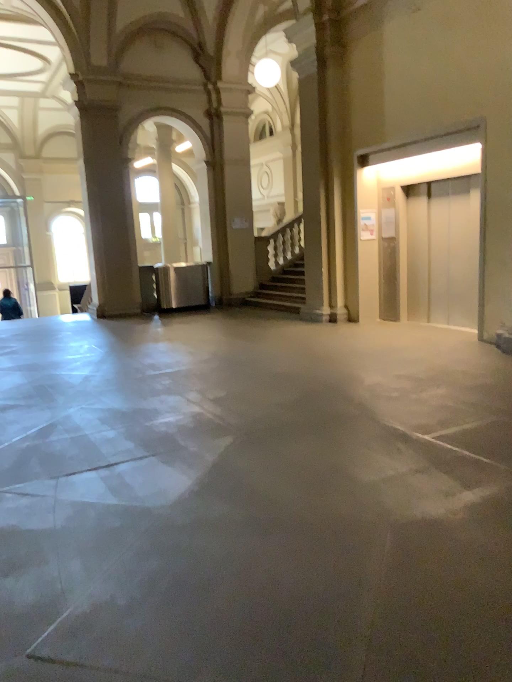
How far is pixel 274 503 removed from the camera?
302 cm

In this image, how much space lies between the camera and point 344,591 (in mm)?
2232

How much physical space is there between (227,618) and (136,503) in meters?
1.14

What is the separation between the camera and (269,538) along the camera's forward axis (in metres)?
2.67

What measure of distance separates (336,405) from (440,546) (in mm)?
2235

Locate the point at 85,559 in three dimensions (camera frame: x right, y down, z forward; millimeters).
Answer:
(-772, 993, 2555)

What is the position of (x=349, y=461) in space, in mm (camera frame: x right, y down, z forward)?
(576, 762, 3545)

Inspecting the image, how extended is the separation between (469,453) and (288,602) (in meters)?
1.87

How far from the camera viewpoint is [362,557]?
2.47 m

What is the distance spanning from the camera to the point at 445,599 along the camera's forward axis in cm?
216

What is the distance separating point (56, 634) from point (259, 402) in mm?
2984

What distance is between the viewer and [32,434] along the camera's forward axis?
432cm

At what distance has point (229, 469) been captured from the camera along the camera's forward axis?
3.51 metres

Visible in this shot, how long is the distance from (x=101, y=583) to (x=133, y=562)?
7.1 inches

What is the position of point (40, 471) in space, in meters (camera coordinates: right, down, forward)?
(-1.38, 0.84, 3.61)

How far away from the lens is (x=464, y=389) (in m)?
4.97

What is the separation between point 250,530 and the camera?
9.02 ft
